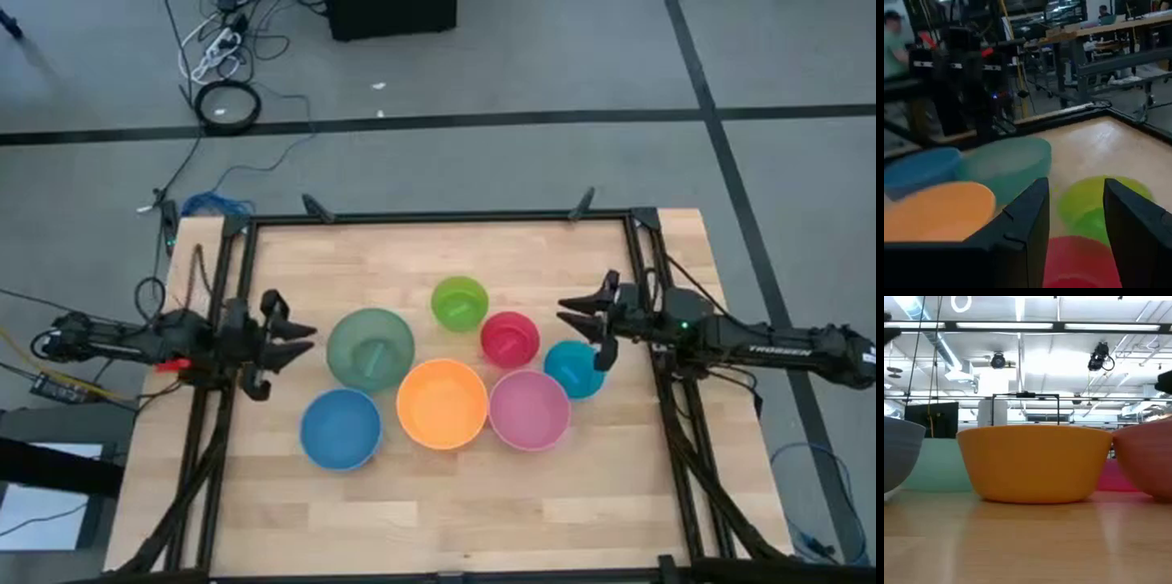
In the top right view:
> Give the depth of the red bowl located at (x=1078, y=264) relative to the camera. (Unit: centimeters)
27.3 cm.
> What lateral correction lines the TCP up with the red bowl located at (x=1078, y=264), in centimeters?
2.3 cm to the right.
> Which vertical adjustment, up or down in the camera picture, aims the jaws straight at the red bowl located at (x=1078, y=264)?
Down.
